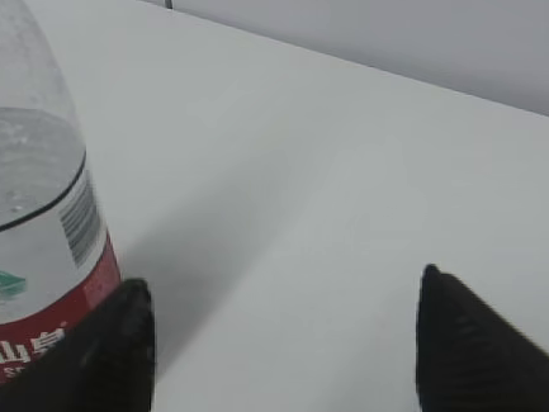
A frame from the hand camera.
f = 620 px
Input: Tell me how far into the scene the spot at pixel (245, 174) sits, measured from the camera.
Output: About 384 mm.
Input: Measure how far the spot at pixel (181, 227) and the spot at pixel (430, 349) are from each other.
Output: Around 254 mm, point to point.
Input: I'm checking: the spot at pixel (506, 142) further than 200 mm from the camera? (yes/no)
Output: Yes.
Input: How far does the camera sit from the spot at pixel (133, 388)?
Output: The depth is 106 mm.
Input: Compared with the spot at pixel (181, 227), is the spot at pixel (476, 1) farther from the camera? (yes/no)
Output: Yes.
